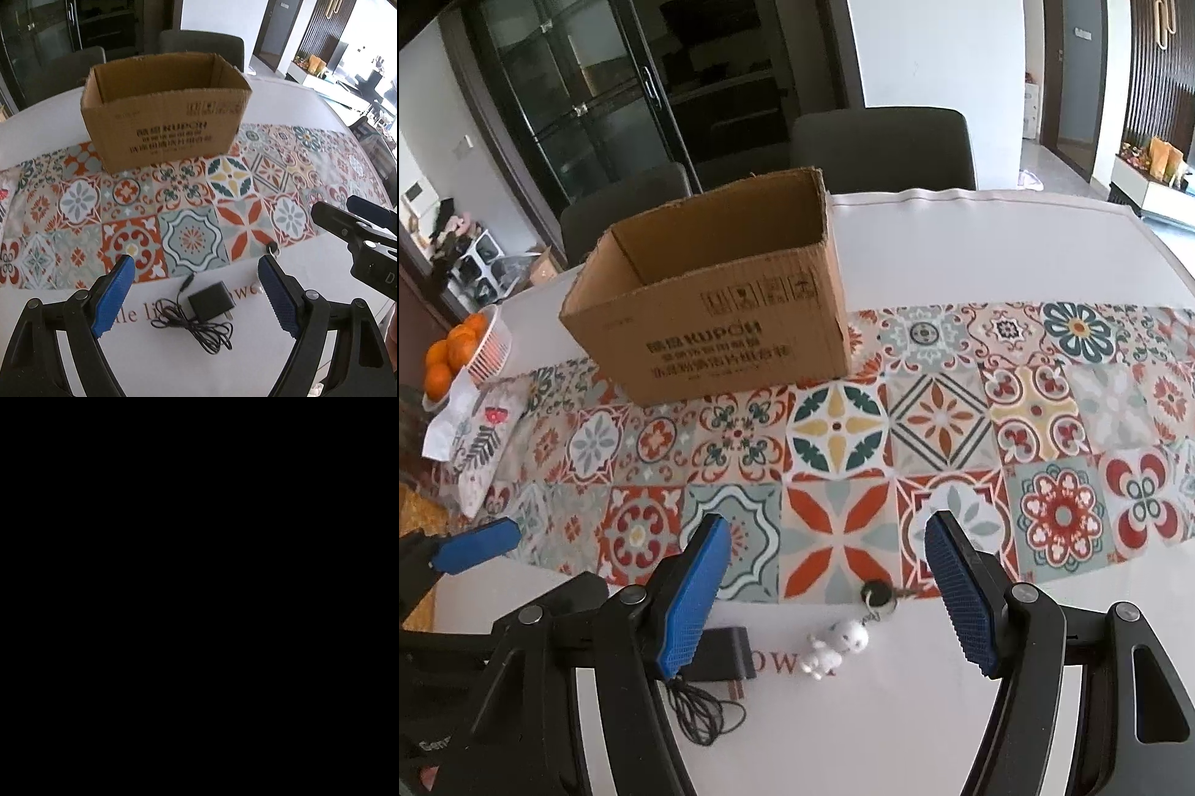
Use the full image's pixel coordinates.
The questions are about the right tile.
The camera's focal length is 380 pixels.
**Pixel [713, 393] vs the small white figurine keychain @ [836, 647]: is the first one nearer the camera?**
No.

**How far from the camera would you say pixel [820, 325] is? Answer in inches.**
11.4 in or so.

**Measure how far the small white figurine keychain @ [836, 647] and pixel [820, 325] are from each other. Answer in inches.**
approx 9.2 in

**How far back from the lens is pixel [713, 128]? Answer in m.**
The camera is 2.583 m from pixel [713, 128].

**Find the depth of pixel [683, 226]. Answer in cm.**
35.7 cm.

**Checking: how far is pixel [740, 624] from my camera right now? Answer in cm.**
Close to 24.7 cm.

